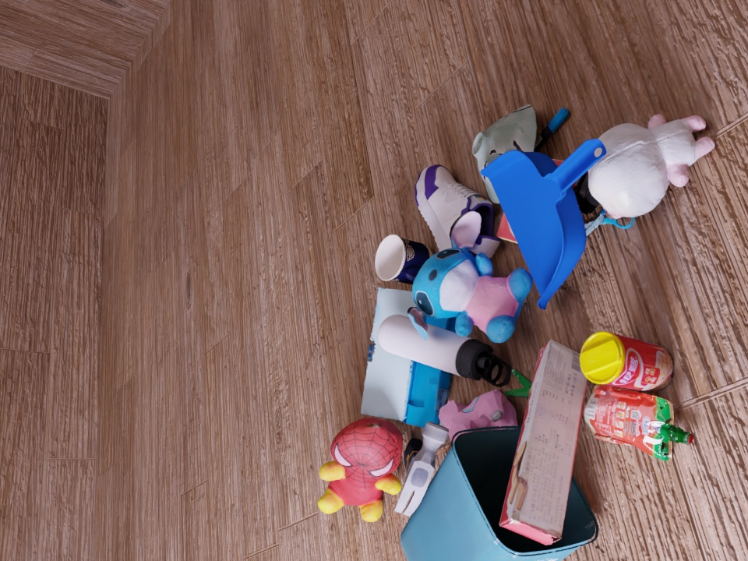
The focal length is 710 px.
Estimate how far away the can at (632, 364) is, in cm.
93.8
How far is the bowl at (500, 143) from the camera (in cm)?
119.6
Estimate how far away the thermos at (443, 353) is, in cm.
120.3
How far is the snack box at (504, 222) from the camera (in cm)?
114.6
